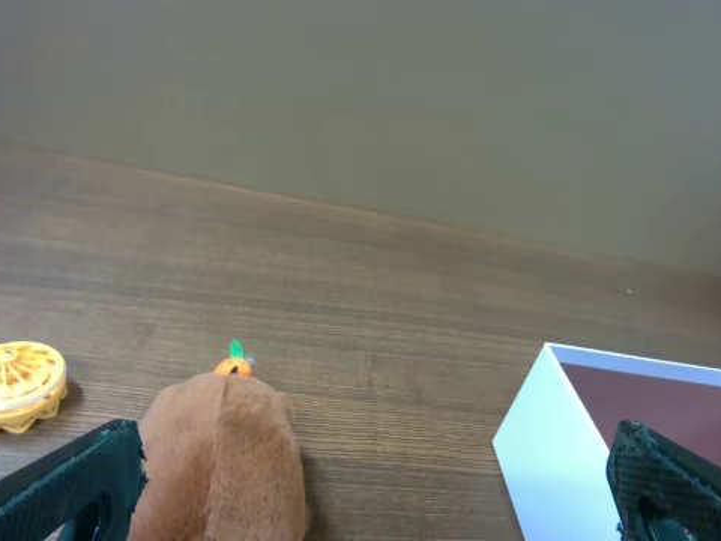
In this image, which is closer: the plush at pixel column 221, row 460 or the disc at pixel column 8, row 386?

the plush

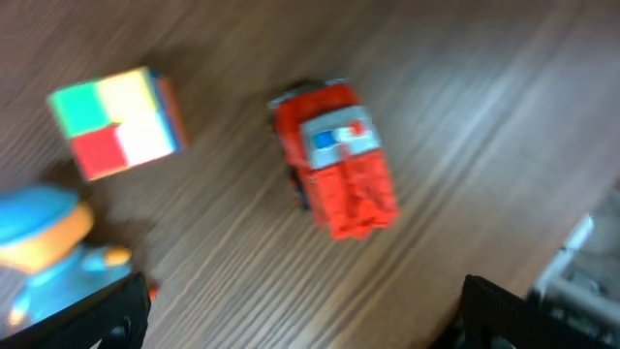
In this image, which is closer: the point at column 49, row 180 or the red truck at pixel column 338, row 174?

the red truck at pixel column 338, row 174

